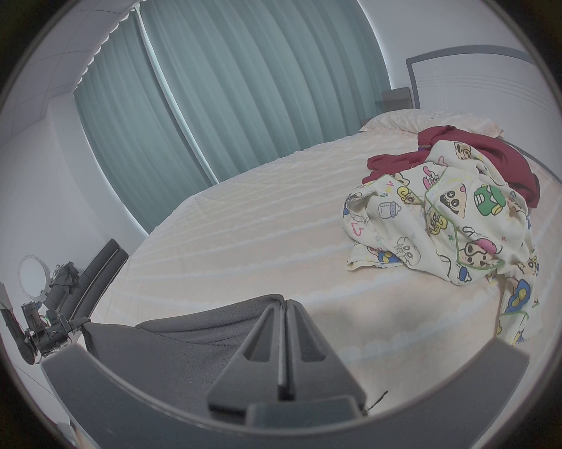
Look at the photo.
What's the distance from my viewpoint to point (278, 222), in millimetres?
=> 363
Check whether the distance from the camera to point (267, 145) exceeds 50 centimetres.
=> Yep
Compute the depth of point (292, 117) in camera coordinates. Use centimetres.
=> 106.9
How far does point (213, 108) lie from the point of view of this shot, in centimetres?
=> 100.7
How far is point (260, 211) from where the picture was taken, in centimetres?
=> 44.2
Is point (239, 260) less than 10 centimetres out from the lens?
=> Nope
